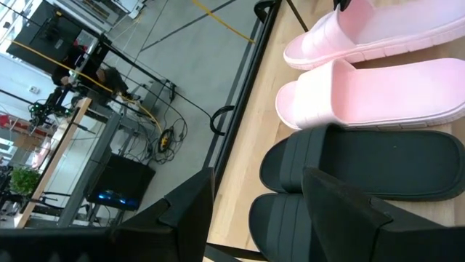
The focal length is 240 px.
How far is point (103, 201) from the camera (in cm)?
218.5
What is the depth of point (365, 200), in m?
0.07
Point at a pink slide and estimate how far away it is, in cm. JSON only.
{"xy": [407, 95], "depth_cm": 27.8}
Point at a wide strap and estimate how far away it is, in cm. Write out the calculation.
Position in the image: (306, 141)
Edges: (294, 192), (307, 130)
Size in pixels = √((307 − 294)² + (192 − 130)²) = 63 px
Actual size ≈ 8.4 cm
Distance = focal length × actual size ÷ size in pixels = 240 × 8.4 ÷ 63 = 32.0 cm
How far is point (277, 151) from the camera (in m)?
0.38
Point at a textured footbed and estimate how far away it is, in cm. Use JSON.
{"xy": [402, 164], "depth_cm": 25.3}
